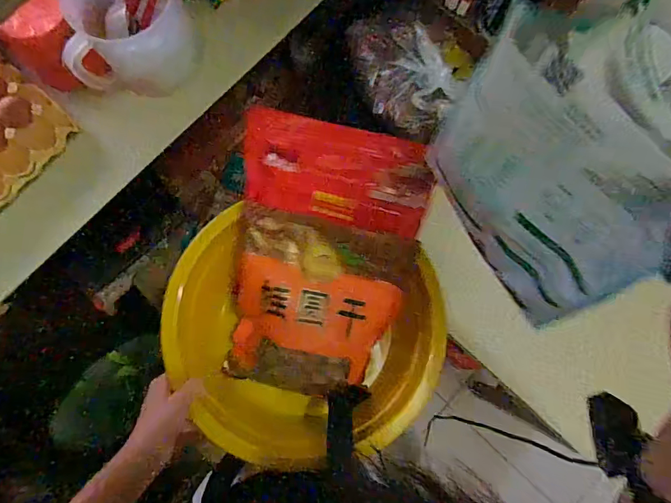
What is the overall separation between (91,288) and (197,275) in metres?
0.253

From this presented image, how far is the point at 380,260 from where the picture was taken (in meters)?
0.572

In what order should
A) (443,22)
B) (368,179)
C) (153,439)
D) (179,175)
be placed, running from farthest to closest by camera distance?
(179,175)
(443,22)
(368,179)
(153,439)

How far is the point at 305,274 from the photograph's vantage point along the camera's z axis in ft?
1.889

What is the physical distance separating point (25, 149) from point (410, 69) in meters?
0.577

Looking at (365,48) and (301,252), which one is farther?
(365,48)

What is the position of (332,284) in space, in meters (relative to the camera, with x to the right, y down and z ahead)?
(-0.005, 0.043, 0.579)

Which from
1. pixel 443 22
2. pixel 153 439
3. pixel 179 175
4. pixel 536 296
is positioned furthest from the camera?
pixel 179 175

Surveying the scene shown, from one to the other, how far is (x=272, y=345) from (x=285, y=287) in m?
0.088

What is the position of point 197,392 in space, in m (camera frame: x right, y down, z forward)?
(-0.169, 0.172, 0.539)

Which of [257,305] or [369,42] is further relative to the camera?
[369,42]

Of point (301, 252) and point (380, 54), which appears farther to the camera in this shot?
point (380, 54)

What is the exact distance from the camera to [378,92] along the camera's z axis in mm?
712

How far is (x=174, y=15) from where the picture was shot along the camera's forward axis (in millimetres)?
598

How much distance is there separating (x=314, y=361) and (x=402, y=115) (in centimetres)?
39.7

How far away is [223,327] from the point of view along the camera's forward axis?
68.6cm

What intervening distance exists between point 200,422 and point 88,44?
1.644 feet

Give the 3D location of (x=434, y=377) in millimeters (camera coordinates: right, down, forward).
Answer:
(123, 157, 561)

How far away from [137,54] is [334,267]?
399 millimetres

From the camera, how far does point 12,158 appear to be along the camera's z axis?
0.621 meters

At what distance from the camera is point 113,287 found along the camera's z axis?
73.8cm

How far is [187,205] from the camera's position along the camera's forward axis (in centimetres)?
78.0

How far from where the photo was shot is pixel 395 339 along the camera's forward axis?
57.6 centimetres
